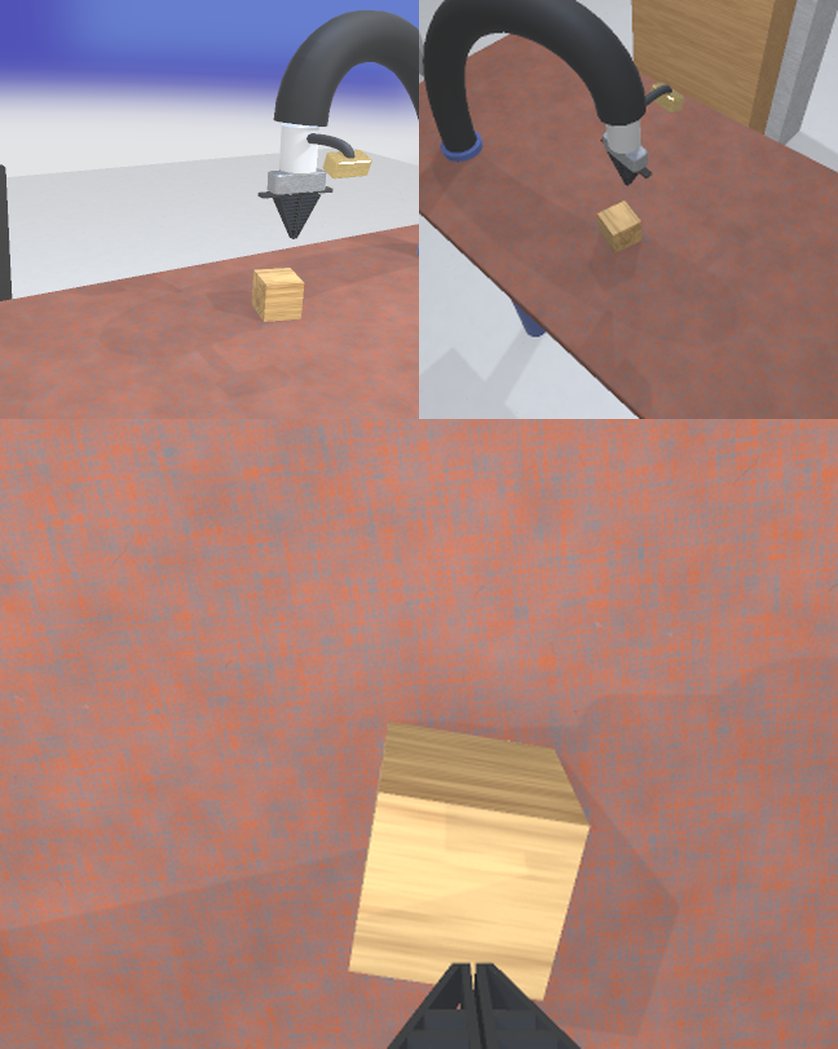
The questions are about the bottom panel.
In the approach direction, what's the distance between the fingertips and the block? Roughly 6.9 centimeters.
